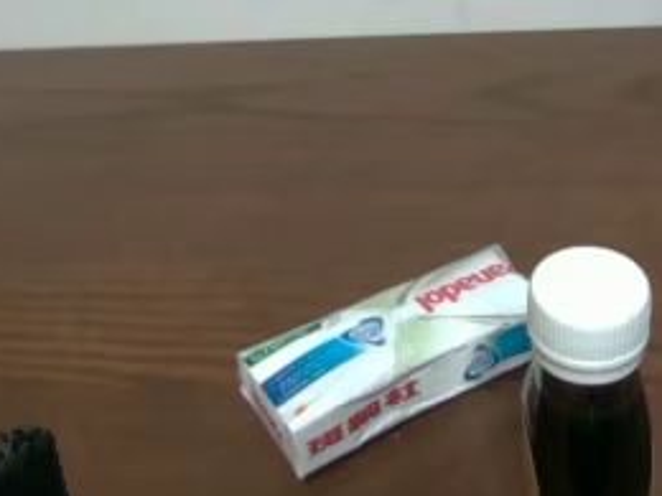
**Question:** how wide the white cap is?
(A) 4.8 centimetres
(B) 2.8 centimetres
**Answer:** B

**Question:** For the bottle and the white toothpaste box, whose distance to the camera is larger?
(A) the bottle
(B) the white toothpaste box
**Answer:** B

